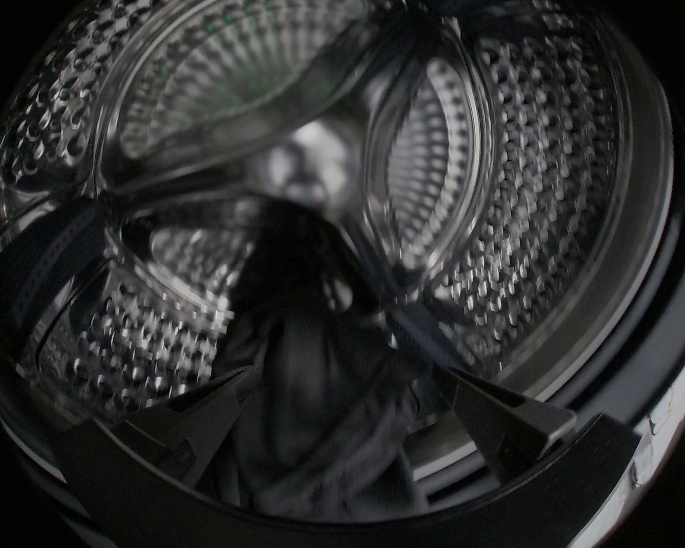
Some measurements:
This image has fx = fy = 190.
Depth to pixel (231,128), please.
4.6 inches.
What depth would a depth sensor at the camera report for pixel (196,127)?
4.3 inches.
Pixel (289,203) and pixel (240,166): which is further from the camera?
Pixel (289,203).
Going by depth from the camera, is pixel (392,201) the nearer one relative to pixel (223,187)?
No.
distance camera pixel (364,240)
8.5 inches.
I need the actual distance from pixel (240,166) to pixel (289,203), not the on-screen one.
2.2 inches.
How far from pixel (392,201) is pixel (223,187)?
7.0 inches.
